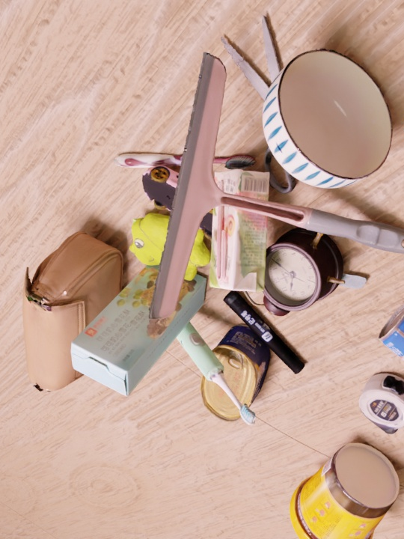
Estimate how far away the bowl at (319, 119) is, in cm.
59.6
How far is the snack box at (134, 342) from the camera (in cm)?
81.0
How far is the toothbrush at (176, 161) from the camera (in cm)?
74.9
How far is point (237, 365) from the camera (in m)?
0.868
